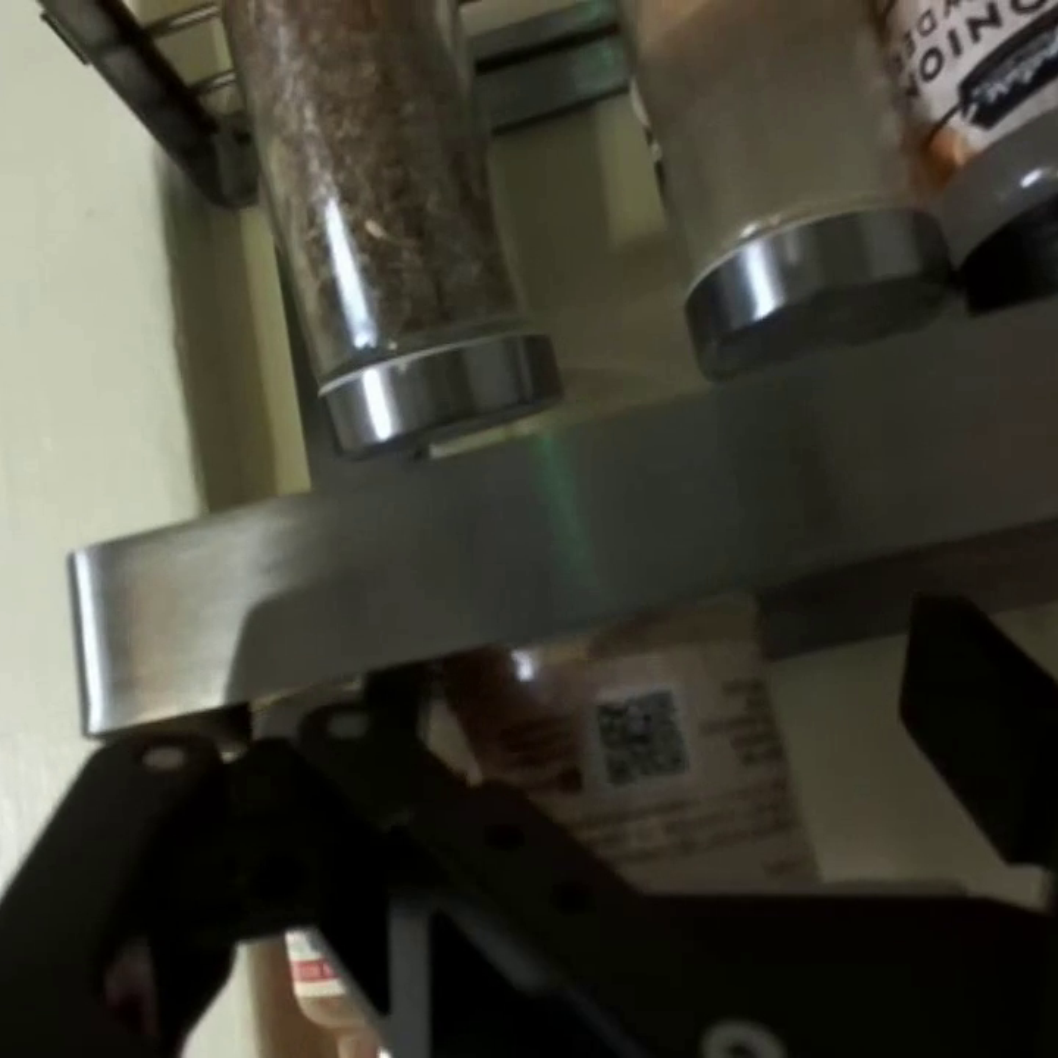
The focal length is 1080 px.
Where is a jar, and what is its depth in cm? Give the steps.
Location: (429, 350)
Edges: (276, 235), (487, 177)
Apparent span = sqrt((487 - 276)^2 + (235 - 177)^2) = 219 px
Actual span ≈ 3.9 cm
Distance from the camera = focal length * actual span / apparent span = 1080 * 3.9 / 219 = 19.2 cm
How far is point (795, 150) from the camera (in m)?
0.18
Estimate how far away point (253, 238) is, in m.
0.25
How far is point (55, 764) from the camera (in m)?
0.20
